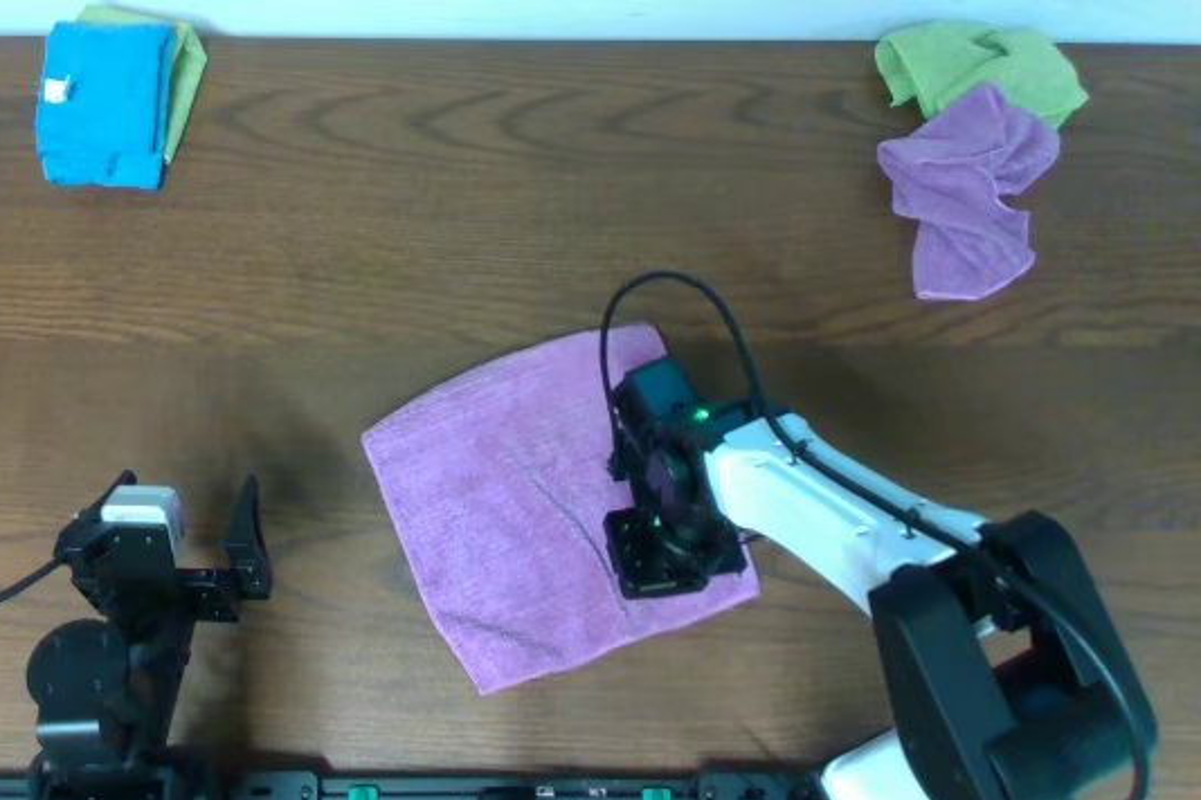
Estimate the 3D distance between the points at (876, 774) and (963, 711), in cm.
18.2
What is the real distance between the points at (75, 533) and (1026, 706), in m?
0.57
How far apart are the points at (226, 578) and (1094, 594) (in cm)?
50.2
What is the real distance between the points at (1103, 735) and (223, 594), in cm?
50.7
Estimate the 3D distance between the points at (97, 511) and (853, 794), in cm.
53.4
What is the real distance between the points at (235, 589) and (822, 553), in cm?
40.3
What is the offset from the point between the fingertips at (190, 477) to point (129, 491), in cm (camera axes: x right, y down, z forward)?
-4.5, 1.0, 0.0
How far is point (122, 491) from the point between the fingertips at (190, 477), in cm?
4.8
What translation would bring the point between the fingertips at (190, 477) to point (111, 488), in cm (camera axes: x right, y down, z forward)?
-5.0, 0.6, -2.4
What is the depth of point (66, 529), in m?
0.70
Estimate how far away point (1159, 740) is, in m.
0.45
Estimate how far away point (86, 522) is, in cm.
70.8
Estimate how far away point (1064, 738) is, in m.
0.45
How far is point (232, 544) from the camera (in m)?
0.69
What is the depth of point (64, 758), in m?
0.59
